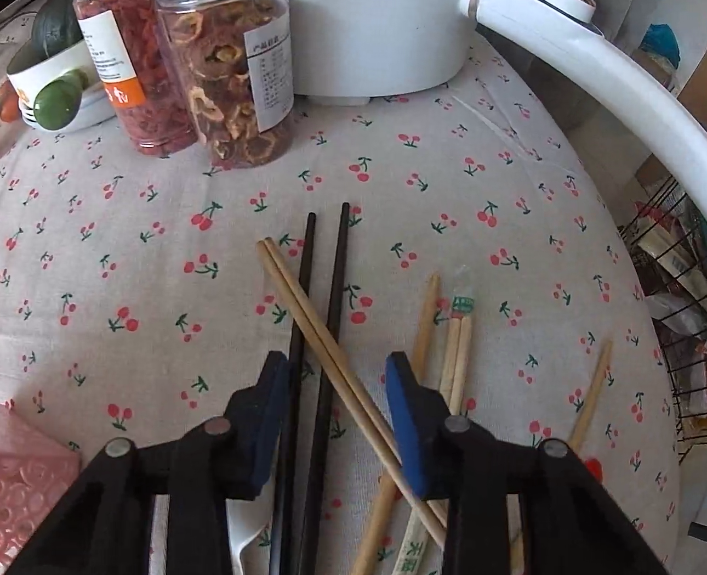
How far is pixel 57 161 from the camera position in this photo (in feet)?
0.526

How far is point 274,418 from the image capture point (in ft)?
0.300

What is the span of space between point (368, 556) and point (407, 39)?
0.810ft

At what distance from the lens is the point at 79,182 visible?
6.13 inches

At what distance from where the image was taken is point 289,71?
13.7 centimetres

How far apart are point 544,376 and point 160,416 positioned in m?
0.174

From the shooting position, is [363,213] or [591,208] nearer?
[363,213]

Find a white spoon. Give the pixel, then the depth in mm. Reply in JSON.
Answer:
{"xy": [241, 524], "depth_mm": 95}

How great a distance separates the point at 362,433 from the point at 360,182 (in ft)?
0.402

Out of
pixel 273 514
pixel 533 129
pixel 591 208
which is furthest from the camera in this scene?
pixel 533 129

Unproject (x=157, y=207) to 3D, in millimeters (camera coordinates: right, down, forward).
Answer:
(-104, -42, 154)

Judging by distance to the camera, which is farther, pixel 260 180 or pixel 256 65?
pixel 260 180

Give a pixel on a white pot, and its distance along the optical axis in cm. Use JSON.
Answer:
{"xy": [378, 15], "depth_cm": 12.9}

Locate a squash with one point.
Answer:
[56,25]

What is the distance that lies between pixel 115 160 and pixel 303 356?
0.569 feet

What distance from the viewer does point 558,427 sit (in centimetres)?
13.0

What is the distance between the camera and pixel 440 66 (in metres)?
0.180

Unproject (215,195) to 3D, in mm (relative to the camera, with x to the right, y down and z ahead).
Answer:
(-72, -48, 160)

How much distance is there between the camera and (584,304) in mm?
157

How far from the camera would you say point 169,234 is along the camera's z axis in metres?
0.149

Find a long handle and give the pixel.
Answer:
(625,97)
